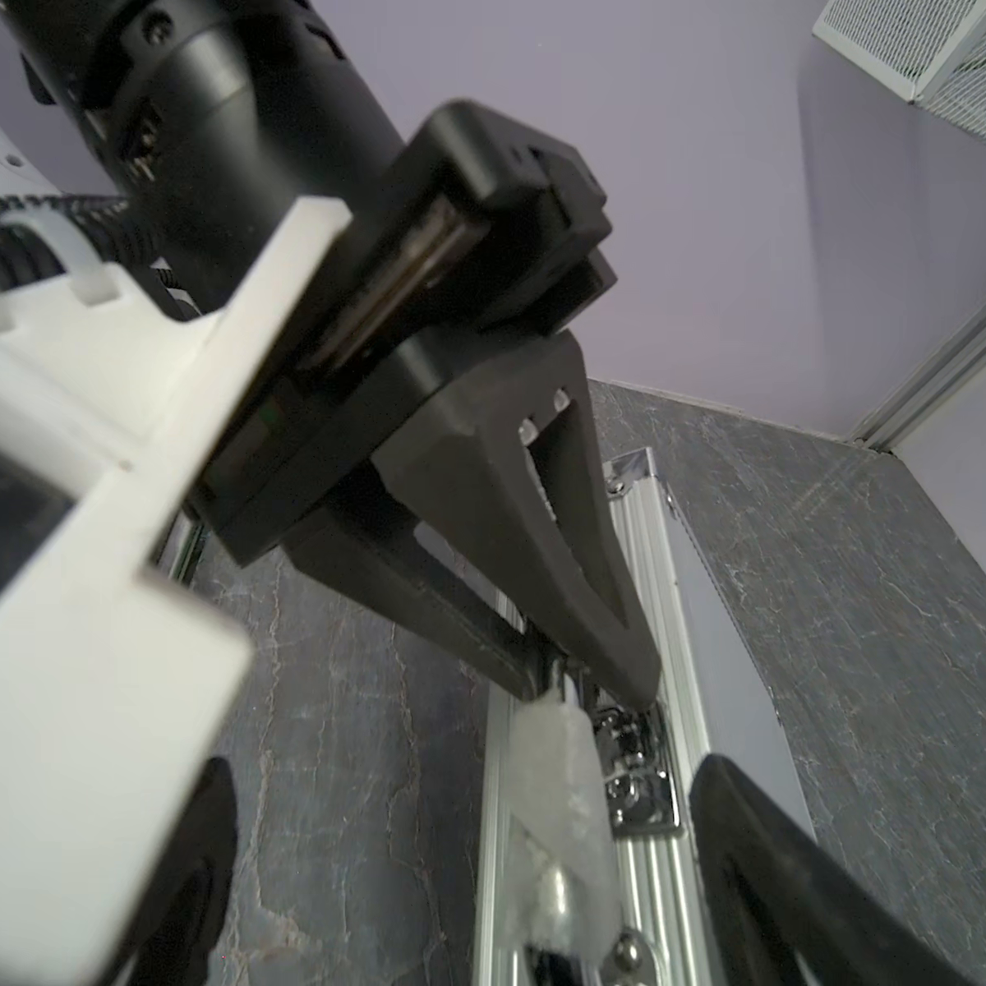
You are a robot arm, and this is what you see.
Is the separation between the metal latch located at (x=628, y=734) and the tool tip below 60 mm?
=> yes
